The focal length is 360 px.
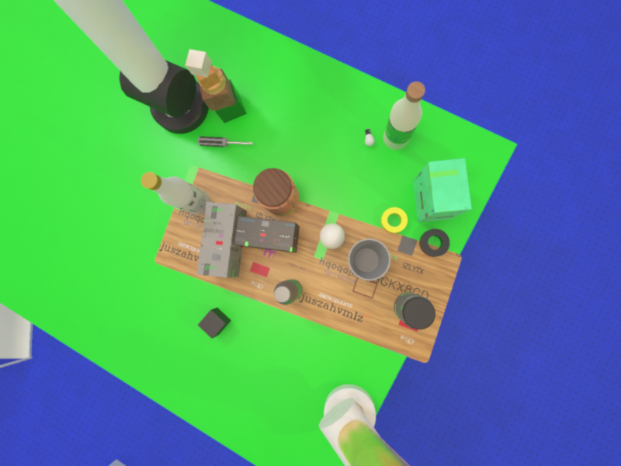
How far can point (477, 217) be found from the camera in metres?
0.82

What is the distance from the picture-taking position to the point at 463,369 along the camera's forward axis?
136.6 cm

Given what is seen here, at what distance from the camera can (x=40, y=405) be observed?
1.49 m

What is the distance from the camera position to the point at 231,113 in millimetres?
860

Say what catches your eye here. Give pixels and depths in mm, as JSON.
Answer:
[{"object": "cube", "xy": [214, 322], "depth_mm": 806}, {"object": "box", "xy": [267, 234], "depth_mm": 779}]

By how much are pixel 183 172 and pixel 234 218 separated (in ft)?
0.73

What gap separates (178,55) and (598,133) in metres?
1.53

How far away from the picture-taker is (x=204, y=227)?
2.558ft

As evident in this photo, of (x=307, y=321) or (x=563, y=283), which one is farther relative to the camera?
(x=563, y=283)

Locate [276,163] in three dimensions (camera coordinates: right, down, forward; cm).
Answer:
(-8.1, -16.7, 87.4)

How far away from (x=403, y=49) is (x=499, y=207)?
2.472 feet

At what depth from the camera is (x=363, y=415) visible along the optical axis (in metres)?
0.69

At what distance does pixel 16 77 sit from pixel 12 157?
0.22 m

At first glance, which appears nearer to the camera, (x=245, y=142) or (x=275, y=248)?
(x=275, y=248)

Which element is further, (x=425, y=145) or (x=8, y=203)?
(x=8, y=203)

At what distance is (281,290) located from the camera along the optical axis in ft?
2.29

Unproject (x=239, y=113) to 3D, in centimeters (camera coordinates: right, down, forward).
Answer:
(-17.1, -28.8, 87.7)

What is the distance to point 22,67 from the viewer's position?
959mm
